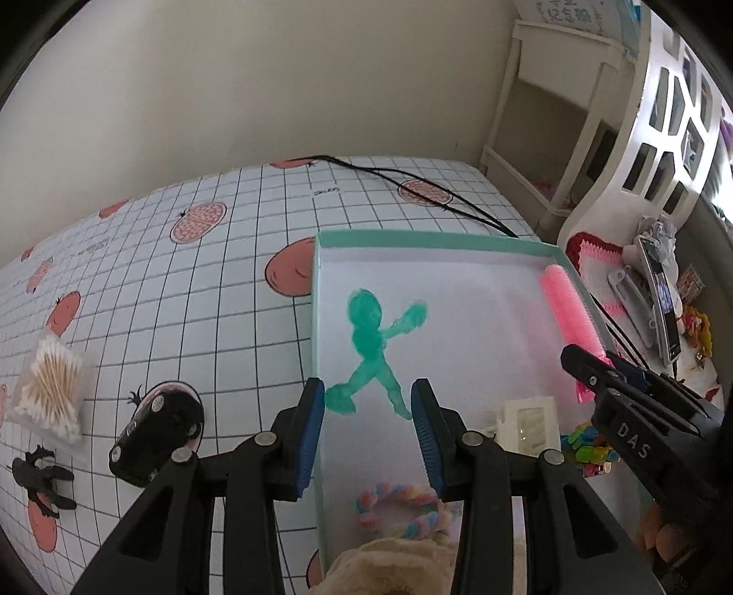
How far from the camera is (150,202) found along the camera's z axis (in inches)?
10.83

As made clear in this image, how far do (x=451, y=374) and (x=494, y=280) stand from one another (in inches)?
3.97

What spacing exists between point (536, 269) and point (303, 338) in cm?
22.5

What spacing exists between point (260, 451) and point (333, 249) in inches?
6.50

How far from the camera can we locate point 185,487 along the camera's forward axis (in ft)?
0.17

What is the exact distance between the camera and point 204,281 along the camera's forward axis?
20.5 centimetres

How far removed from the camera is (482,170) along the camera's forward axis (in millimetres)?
456

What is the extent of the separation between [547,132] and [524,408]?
0.56 metres

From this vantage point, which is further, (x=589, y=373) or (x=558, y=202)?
(x=558, y=202)

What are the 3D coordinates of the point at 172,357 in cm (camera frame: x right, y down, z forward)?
(-13.6, 3.0, 16.4)

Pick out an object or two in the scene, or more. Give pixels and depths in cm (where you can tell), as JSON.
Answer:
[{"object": "shallow teal-rimmed white box", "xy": [435, 240], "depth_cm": 21.6}, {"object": "black clip", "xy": [41, 481]}, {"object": "white holder", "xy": [532, 424], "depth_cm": 12.8}, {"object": "black toy car", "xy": [156, 435], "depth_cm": 11.3}, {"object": "pastel rope ring", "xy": [399, 508]}, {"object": "translucent green figure toy", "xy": [371, 339], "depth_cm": 18.3}]

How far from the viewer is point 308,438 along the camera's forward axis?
0.08 meters

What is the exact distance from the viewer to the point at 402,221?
264 millimetres

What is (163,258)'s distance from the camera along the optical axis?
0.713 feet

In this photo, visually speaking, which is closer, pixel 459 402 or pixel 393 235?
pixel 459 402

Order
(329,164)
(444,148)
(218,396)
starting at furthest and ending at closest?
(444,148), (329,164), (218,396)

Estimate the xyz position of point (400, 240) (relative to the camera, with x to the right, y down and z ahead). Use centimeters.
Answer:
(2.7, -5.8, 21.2)

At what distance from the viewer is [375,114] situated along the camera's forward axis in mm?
366
